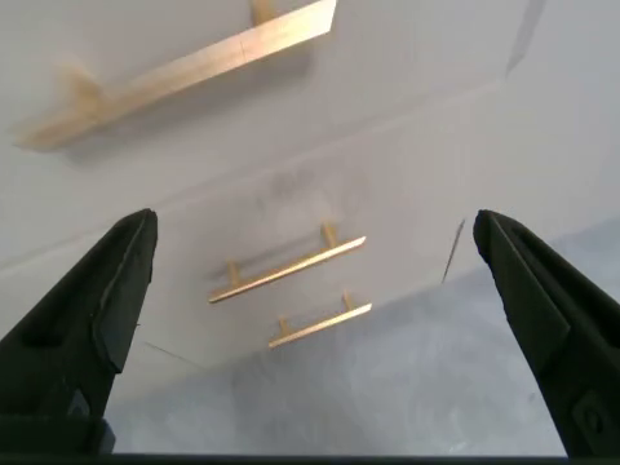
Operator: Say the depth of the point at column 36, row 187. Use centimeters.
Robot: It's about 24.6 centimeters away.
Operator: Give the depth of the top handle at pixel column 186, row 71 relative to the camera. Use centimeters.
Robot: I'd say 21.9 centimeters.
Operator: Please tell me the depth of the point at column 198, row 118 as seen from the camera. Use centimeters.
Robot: Approximately 24.9 centimeters.
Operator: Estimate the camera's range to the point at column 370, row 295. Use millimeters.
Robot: Around 645 millimeters.
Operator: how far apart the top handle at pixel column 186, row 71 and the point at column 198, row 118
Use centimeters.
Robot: roughly 3.5 centimeters
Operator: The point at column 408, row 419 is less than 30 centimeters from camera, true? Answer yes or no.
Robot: no
